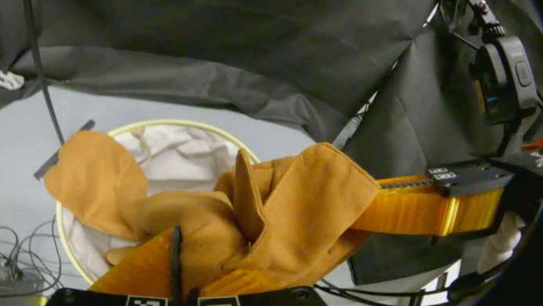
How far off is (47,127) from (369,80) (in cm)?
127.9

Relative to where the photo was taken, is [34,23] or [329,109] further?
[329,109]

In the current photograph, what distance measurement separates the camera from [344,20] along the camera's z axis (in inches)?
29.63

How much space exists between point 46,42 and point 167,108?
0.58 meters

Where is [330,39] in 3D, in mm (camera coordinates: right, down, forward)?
(241, -441, 822)

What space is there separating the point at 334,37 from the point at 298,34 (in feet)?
0.46

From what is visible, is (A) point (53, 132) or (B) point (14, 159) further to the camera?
(A) point (53, 132)

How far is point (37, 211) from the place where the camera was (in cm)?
51.0

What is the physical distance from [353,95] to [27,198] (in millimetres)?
1302

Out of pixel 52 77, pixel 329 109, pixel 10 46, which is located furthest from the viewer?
pixel 329 109

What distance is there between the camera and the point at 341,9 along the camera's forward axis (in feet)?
2.32

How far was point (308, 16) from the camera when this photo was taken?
72.7 centimetres

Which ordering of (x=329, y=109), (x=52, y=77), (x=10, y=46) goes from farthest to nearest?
(x=329, y=109), (x=52, y=77), (x=10, y=46)

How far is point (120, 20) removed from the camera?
0.59 meters

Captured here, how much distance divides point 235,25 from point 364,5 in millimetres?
468

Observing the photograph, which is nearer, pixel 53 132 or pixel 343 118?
pixel 53 132

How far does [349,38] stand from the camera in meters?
0.81

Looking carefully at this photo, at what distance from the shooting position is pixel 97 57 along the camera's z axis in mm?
708

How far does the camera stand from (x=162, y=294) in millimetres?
81

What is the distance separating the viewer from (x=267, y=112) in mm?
1078

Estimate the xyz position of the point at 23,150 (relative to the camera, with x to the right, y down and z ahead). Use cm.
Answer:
(-83.7, 2.6, 56.5)

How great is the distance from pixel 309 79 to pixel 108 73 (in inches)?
31.59

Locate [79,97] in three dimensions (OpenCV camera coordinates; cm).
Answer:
(-74.3, -23.9, 76.8)
